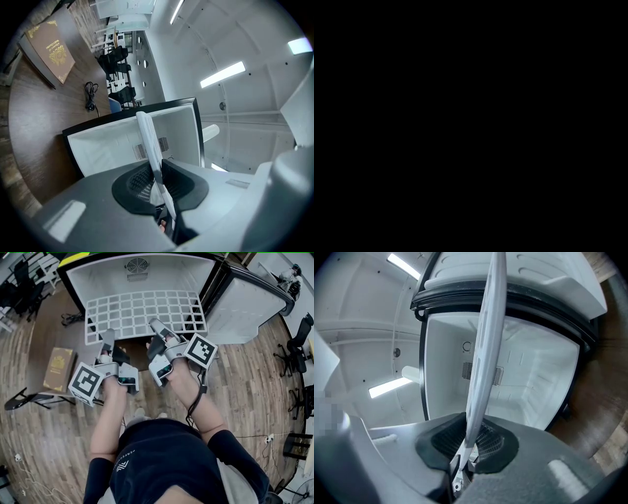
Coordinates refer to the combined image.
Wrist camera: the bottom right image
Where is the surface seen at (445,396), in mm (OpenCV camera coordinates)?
(-116, 85, 345)

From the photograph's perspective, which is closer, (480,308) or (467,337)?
(480,308)

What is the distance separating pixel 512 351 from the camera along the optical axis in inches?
12.39

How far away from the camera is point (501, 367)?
34.8 cm

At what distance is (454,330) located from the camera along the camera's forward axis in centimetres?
25.3

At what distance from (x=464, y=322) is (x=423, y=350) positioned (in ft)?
0.43

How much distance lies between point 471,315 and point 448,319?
6.3cm

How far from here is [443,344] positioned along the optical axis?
9.40 inches

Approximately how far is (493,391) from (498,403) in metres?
0.08

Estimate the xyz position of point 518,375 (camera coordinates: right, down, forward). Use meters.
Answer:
(0.221, -0.012, 0.340)

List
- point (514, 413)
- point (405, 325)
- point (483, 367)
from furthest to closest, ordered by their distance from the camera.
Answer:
point (405, 325) → point (514, 413) → point (483, 367)

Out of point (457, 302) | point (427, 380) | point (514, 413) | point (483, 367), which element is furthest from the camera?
point (514, 413)

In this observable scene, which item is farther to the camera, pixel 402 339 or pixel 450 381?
pixel 402 339

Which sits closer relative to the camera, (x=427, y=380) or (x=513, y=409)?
(x=427, y=380)

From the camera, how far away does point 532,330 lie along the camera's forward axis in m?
0.13

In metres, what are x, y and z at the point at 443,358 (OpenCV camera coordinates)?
(-0.098, -0.067, 0.265)

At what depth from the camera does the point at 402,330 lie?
4.999ft

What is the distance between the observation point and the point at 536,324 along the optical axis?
0.11m

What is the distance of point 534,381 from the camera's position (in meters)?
0.30

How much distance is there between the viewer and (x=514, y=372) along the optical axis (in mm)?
340

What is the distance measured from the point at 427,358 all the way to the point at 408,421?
11.049ft

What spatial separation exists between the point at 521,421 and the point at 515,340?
13.64 inches

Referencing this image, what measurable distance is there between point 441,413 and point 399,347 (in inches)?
98.33
